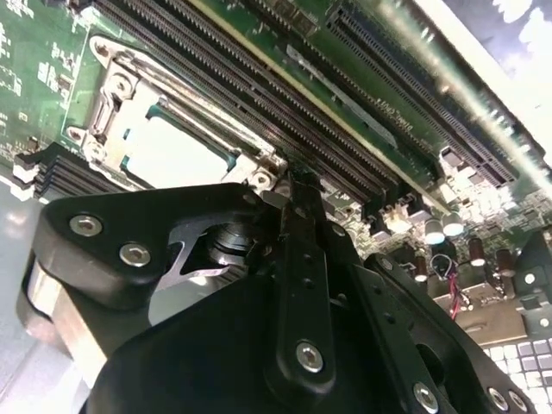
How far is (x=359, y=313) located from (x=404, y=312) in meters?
0.02

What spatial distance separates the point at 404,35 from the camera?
10.6 centimetres

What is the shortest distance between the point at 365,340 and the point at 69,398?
0.17 metres

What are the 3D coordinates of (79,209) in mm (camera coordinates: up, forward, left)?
(-1, 74, 42)

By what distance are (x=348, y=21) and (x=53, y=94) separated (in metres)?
0.13

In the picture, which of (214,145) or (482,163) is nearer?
(482,163)

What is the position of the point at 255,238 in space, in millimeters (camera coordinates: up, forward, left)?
(-11, 116, 6)

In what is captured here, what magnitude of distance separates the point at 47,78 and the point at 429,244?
0.19 m

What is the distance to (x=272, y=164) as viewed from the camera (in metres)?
0.15

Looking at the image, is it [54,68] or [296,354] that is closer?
[296,354]

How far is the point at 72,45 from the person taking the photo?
13.3 cm

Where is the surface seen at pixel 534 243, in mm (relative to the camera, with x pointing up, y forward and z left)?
(-18, 155, -119)

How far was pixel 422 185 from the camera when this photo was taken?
10.8cm

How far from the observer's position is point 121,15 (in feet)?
0.38

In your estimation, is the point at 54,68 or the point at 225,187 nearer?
the point at 225,187

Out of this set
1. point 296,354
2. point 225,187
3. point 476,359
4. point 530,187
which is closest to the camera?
point 296,354

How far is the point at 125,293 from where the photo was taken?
6.7cm

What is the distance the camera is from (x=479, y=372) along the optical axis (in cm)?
8.0

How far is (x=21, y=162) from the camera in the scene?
16.4cm

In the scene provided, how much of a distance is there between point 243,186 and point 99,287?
60 millimetres

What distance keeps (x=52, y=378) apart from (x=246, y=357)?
0.532ft

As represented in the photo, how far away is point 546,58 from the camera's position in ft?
0.14

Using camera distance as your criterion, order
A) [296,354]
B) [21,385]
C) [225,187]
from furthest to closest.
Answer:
[21,385] > [225,187] > [296,354]
